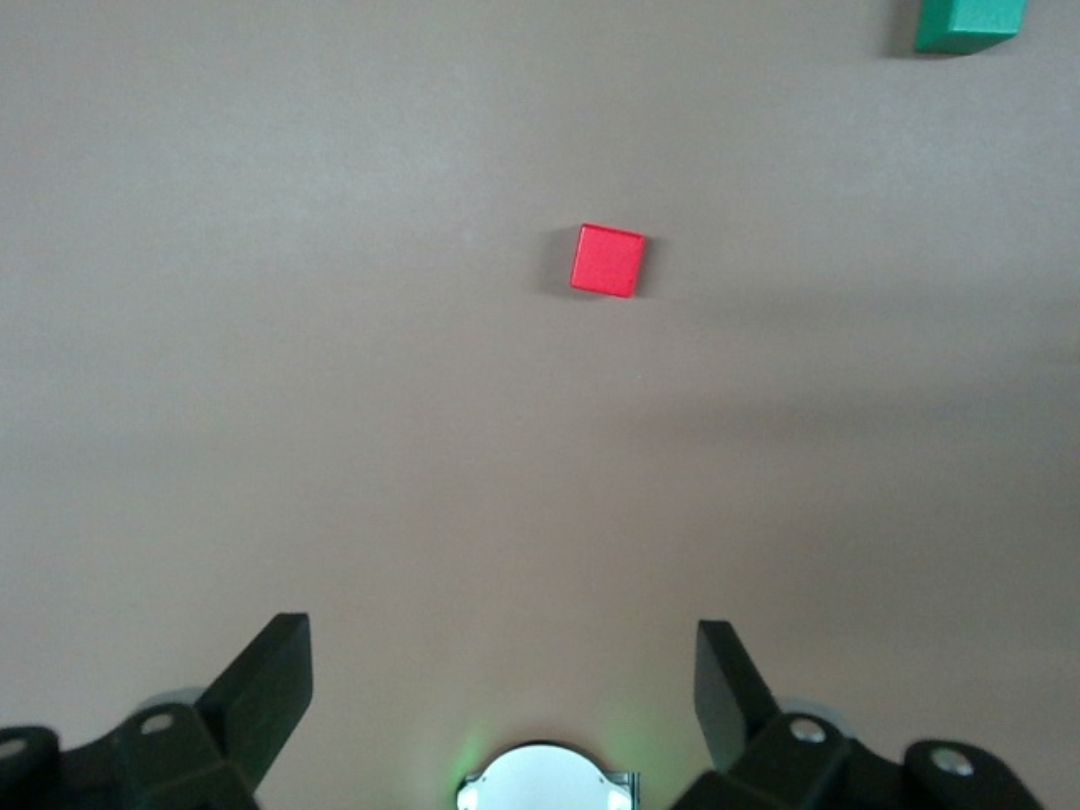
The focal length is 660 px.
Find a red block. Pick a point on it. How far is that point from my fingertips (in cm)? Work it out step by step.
Where the fingertips would meet: pixel (503, 659), depth: about 16.4 cm
Red block: pixel (610, 253), depth: about 51.3 cm
Ahead = object depth - fingertip depth = 51.3 - 16.4 = 34.9 cm
Right of the fingertips: about 6.1 cm
Down from the fingertips: about -18.6 cm
Distance = sqrt(ahead^2 + right^2 + down^2) = sqrt(34.9^2 + 6.1^2 + (-18.6)^2) = 40.0 cm
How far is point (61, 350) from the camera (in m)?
0.610
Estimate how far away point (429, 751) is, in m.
0.714
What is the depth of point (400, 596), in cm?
66.2
